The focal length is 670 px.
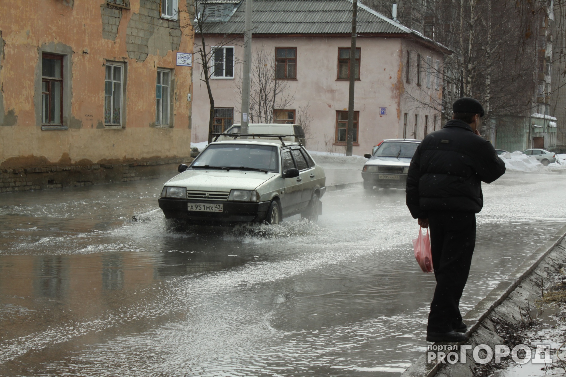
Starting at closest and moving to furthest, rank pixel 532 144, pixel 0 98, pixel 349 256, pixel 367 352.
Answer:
pixel 367 352 < pixel 349 256 < pixel 0 98 < pixel 532 144

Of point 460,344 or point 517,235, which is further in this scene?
point 517,235

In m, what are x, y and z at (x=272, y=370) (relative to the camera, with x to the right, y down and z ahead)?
(-0.07, 1.18, 4.35)

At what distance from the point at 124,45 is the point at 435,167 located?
16.5 m

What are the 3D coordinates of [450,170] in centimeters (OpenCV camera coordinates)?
(117, -13, 468)

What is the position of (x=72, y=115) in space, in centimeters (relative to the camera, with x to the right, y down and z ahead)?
(-559, -194, 1781)

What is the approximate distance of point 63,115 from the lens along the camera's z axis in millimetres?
17672

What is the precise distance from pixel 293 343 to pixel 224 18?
36.9m

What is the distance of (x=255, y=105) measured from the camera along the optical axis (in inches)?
1443

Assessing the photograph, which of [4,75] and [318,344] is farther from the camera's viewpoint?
[4,75]

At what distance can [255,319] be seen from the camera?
5582mm

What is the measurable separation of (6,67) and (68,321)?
466 inches

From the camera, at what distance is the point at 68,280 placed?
6.96 meters

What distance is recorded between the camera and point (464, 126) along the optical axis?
4.82 meters

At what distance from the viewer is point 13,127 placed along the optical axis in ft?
51.8

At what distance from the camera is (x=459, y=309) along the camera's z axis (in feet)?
19.0

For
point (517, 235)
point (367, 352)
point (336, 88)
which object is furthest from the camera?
point (336, 88)

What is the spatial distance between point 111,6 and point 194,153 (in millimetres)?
7961

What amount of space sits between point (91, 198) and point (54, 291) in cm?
873

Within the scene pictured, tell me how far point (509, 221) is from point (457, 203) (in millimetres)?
8884

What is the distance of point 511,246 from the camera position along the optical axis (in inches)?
389

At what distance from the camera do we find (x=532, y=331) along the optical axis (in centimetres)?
564

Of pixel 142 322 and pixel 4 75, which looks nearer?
pixel 142 322
